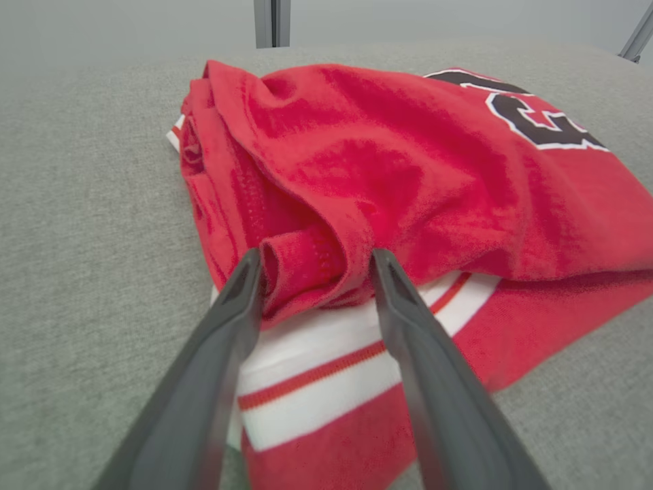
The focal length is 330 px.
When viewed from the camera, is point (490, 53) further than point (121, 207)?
Yes

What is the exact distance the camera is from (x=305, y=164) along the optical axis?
12.4 cm

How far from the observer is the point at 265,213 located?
0.399 feet

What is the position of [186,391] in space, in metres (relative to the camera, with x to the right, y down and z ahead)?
(-0.027, 0.028, 0.064)

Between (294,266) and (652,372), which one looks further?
(652,372)

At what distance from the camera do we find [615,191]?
0.144 meters

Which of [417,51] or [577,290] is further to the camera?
[417,51]

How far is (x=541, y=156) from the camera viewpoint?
0.419 feet

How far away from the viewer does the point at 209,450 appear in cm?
6.2

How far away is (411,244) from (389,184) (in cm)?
2.4

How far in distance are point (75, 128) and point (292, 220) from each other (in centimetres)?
16.2

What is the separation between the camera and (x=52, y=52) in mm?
477

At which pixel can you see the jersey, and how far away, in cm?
[438, 176], 11.9 cm

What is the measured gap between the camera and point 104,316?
0.117m

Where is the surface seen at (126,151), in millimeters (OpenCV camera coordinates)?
(-108, -50, 176)

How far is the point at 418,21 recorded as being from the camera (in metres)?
0.648

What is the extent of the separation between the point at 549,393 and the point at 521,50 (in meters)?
0.428

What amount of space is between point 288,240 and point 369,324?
3.9cm
